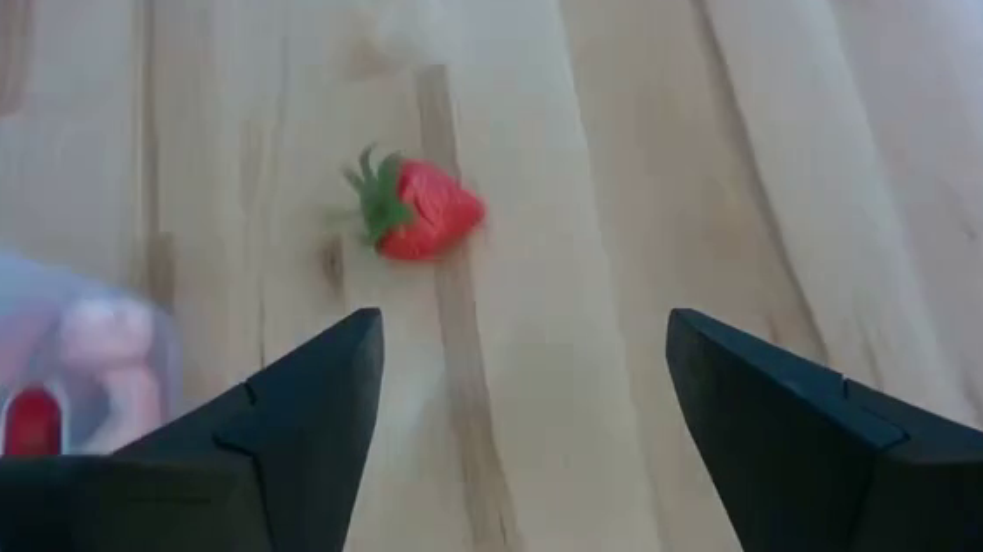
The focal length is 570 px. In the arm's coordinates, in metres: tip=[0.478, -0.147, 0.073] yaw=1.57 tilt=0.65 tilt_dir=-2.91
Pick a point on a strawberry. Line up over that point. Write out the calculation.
Strawberry: pixel (422, 211)
Spot straight below the gripper: (561, 355)
Offset right in the image ~ -0.038 m
Offset up in the image ~ 0.041 m
Image right, in the arm's axes = (cos(yaw), sin(yaw)) = (cos(1.57), sin(1.57)) = (0.001, 1.000)
Image up, in the arm's axes = (-sin(yaw), cos(yaw)) = (-1.000, 0.001)
Move = offset right * image right + offset up * image up = -0.038 * (0.001, 1.000) + 0.041 * (-1.000, 0.001) = (-0.041, -0.038) m
New position = tip + move = (0.478, -0.147) + (-0.041, -0.038) = (0.437, -0.185) m
Distance to move = sqrt((-0.041)**2 + (-0.038)**2) = 0.056 m
Lined up before the move (within 0.02 m)? 0.056 >= 0.02, so no
